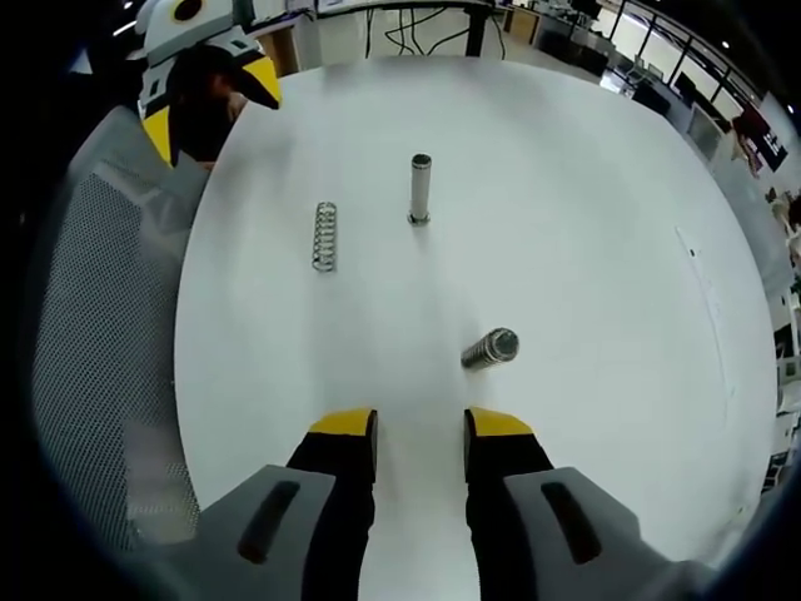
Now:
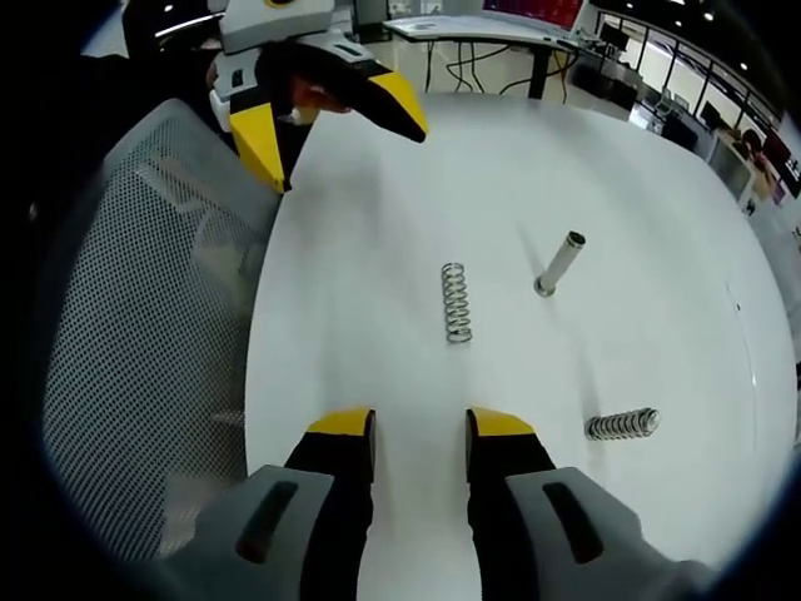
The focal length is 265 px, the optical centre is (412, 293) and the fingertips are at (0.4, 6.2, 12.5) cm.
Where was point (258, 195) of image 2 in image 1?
[191, 174]
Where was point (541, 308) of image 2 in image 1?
[414, 238]
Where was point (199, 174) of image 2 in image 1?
[141, 166]
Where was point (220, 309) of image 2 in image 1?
[157, 278]
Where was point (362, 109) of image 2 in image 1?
[243, 91]
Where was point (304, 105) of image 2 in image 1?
[224, 92]
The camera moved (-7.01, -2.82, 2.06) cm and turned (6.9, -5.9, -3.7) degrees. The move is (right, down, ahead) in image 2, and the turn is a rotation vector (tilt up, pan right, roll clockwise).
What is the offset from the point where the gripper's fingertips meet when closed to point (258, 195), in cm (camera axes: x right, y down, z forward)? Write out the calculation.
In image 1: (191, 174)
Lens distortion: too large to triangulate
Depth by eye ≈ 22.6 cm
Right of the camera ≈ -15.8 cm
Down from the camera ≈ -10.0 cm
From the fingertips = (right, down, depth) - fingertips = (-15.8, -10.0, 22.6) - (0.4, 6.2, 12.5) = (-16.2, -16.2, 10.1) cm
Between the fingers? no
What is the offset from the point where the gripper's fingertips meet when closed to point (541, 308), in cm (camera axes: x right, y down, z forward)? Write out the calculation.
In image 1: (414, 238)
Lens distortion: too large to triangulate
Depth by eye ≈ 17.1 cm
Right of the camera ≈ 9.1 cm
Down from the camera ≈ 1.1 cm
From the fingertips = (right, down, depth) - fingertips = (9.1, 1.1, 17.1) - (0.4, 6.2, 12.5) = (8.7, -5.1, 4.6) cm
Between the fingers? no
